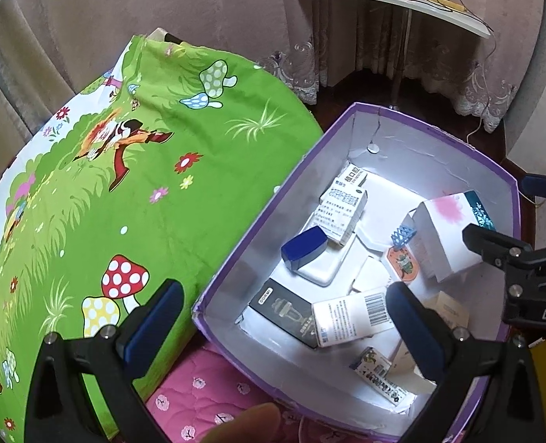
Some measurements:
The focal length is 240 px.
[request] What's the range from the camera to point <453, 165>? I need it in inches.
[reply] about 9.6 inches
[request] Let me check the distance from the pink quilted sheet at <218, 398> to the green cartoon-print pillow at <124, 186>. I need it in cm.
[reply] about 26.5 centimeters
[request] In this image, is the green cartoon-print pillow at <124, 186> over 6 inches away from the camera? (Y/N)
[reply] Y
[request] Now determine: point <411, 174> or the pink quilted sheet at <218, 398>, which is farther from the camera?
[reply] point <411, 174>
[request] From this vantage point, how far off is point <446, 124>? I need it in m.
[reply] about 1.055 meters
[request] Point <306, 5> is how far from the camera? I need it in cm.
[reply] about 67.3 centimeters
